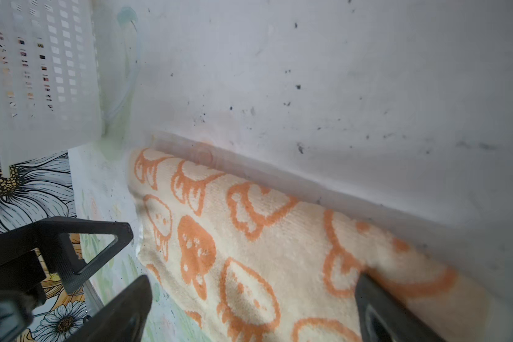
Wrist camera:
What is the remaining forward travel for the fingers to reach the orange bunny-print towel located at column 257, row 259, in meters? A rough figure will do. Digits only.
0.03
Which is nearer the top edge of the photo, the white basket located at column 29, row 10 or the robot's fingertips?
the white basket located at column 29, row 10
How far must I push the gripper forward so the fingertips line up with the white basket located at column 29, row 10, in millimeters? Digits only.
214
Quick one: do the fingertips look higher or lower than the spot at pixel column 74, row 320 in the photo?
higher
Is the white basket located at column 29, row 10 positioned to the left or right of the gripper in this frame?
left
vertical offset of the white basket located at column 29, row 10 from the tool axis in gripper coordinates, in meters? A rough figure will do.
up 0.13
